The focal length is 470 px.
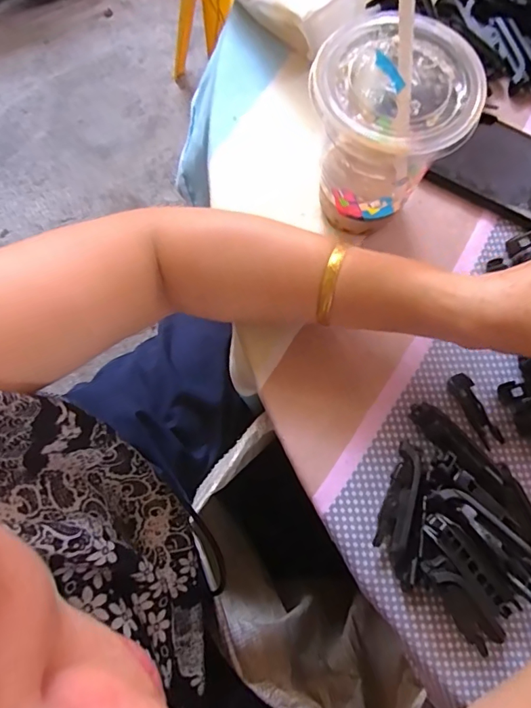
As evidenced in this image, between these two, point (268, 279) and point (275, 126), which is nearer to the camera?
point (268, 279)

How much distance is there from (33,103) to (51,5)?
310 millimetres

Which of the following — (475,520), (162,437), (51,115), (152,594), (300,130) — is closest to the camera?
(475,520)

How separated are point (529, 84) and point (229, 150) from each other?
0.856 ft

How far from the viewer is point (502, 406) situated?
1.103 feet

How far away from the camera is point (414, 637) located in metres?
0.30

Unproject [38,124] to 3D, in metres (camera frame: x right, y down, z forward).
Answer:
(-0.609, -0.617, 1.271)

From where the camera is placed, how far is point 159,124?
4.119ft

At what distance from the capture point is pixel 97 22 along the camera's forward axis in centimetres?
132.7

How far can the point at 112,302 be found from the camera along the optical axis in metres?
0.30

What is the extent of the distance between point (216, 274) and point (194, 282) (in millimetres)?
18

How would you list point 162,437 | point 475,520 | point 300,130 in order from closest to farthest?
point 475,520 → point 300,130 → point 162,437

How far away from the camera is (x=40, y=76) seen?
4.209 ft

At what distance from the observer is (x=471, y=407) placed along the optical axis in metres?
0.34

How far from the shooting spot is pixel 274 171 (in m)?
0.44

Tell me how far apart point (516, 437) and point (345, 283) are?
0.17 meters

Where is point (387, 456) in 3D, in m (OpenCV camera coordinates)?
(0.085, 0.071, 0.329)

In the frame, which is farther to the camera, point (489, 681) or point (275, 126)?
point (275, 126)

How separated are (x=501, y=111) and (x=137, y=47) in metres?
1.27

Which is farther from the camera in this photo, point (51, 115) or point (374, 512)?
point (51, 115)

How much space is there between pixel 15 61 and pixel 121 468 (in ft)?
4.66

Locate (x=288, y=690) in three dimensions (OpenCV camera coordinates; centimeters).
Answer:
(2.4, 35.4, 49.7)

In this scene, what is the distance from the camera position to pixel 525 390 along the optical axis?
33.2 cm
